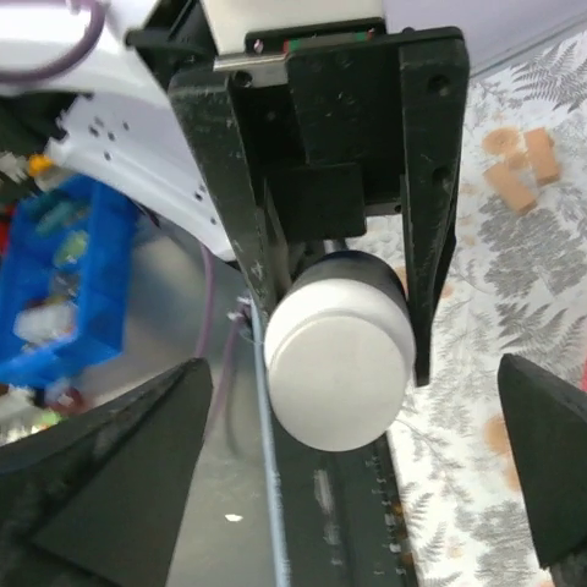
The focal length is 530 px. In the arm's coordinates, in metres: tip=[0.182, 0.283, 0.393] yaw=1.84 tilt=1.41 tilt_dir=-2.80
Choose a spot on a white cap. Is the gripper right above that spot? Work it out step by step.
White cap: at (339, 349)
Spot straight below the gripper: (365, 373)
Error right in the image ≈ -0.006 m
Error up in the image ≈ 0.006 m
Image right, in the arm's axes = (cos(yaw), sin(yaw)) = (cos(1.84), sin(1.84)) = (-0.266, 0.964)
Image up, in the arm's axes = (-sin(yaw), cos(yaw)) = (-0.964, -0.266)
Move = error right × image right + error up × image up = -0.006 × (-0.266, 0.964) + 0.006 × (-0.964, -0.266) = (-0.004, -0.007) m
New position = tip + move = (0.182, 0.283) + (-0.004, -0.007) = (0.178, 0.276) m
Distance to move = √((-0.004)² + (-0.007)²) = 0.008 m
Lined up (within 0.02 m)? 0.008 < 0.02, so yes
